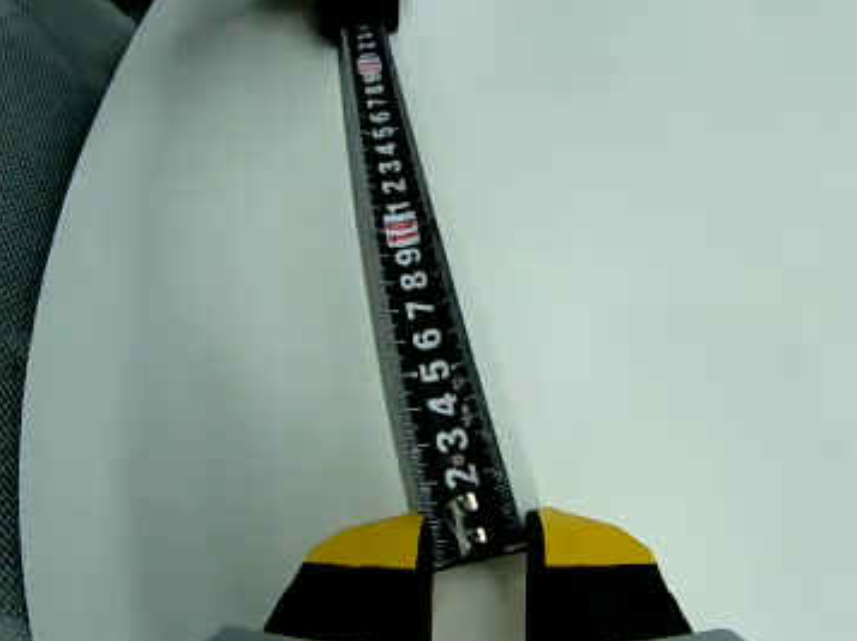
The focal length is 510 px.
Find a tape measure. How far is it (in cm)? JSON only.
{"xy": [445, 438], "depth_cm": 12.9}
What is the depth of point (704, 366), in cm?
14.5
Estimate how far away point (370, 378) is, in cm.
14.8
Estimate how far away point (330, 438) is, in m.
0.138
